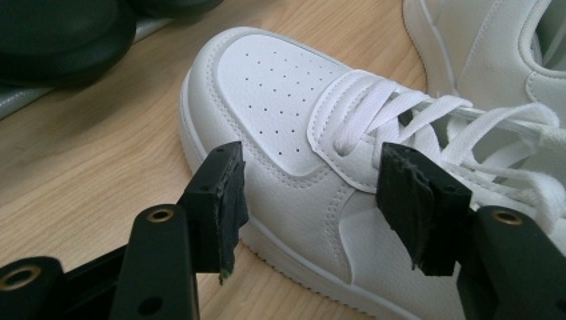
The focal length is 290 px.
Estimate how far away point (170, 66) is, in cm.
19.7
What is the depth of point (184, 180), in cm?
16.2
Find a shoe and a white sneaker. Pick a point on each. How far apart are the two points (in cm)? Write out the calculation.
Shoe: pixel (490, 63), depth: about 19.4 cm
White sneaker: pixel (271, 96), depth: about 12.9 cm
Difference across the image: about 15.0 cm
Depth difference = 19.4 - 12.9 = 6.5 cm
Straight-line distance = sqrt(difference across the image^2 + depth difference^2) = sqrt(15.0^2 + 6.5^2) = 16.3 cm
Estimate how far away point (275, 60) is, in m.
0.140
